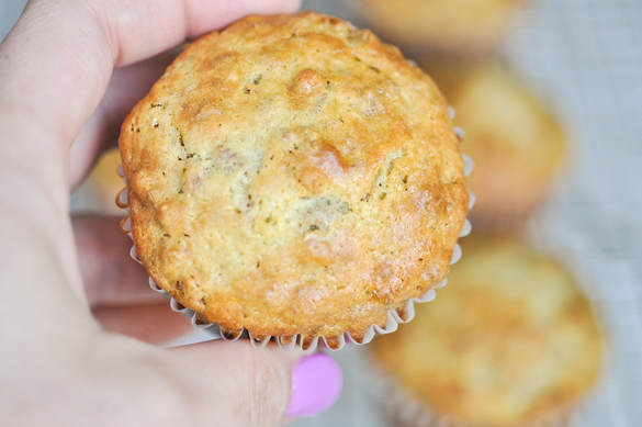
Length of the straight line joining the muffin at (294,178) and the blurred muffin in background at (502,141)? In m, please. 0.139 meters
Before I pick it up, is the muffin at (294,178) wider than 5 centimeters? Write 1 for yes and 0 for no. 1
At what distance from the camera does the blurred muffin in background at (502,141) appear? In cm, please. 30.7 centimeters
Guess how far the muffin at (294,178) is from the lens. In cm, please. 18.4 centimeters
